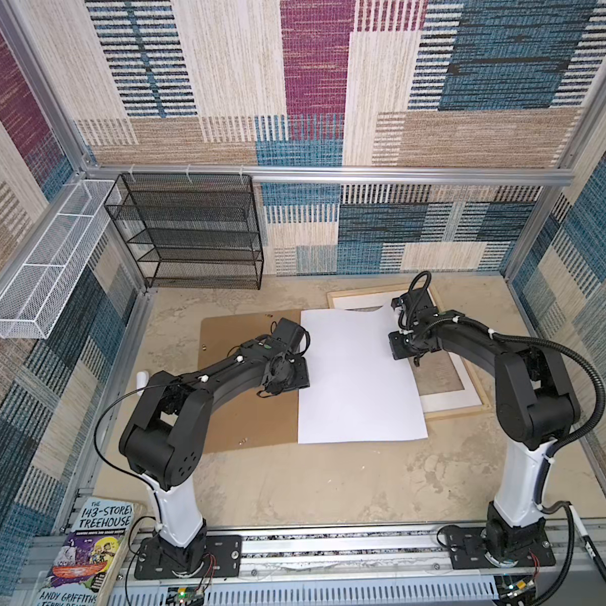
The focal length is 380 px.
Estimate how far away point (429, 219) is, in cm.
113.1
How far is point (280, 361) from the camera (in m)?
0.711
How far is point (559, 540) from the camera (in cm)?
77.7
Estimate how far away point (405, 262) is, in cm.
125.3
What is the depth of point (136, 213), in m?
1.018
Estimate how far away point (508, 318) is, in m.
1.143
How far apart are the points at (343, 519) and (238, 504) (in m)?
0.223
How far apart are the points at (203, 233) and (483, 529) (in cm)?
101.8
